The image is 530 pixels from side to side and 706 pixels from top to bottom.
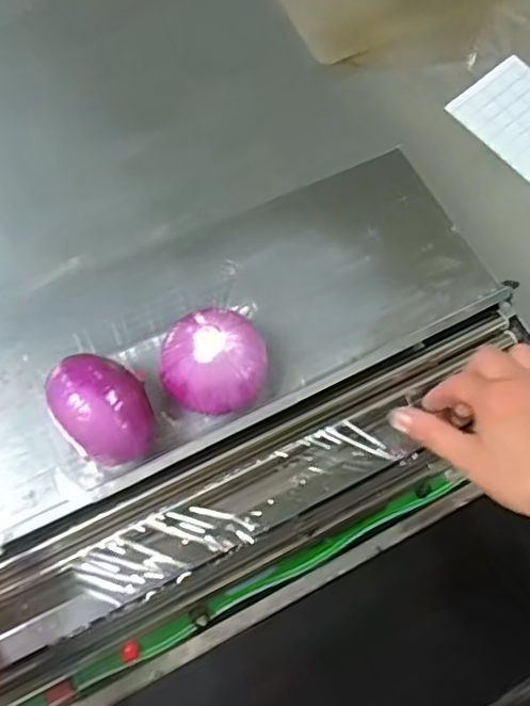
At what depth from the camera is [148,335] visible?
20.09 inches

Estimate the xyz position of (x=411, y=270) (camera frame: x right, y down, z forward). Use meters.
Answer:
(0.124, -0.071, 0.556)

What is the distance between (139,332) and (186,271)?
0.219 feet

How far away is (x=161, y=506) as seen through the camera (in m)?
0.472

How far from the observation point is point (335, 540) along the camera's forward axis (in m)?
0.517

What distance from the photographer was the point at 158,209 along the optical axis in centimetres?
74.0

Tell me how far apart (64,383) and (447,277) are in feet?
1.054

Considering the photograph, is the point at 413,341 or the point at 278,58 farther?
the point at 278,58

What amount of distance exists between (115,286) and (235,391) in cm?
15.4

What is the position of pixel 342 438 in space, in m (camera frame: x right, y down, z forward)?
(0.058, 0.064, 0.499)

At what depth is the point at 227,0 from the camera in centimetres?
86.0

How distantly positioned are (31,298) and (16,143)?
1.038 ft

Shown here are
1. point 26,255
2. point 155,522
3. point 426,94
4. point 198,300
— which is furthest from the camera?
point 426,94

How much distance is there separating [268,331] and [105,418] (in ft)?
0.512

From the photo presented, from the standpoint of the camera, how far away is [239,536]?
1.516ft

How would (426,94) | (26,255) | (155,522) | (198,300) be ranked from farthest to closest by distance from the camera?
(426,94) > (26,255) > (198,300) > (155,522)

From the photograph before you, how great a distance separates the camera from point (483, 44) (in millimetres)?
851

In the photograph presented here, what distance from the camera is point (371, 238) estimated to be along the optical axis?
0.564m

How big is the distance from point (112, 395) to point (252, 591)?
18.6 cm

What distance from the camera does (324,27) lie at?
2.831 ft

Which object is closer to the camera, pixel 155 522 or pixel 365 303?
pixel 155 522

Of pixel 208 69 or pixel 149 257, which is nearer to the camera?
pixel 149 257

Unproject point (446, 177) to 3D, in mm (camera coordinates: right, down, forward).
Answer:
(236, -228, 841)
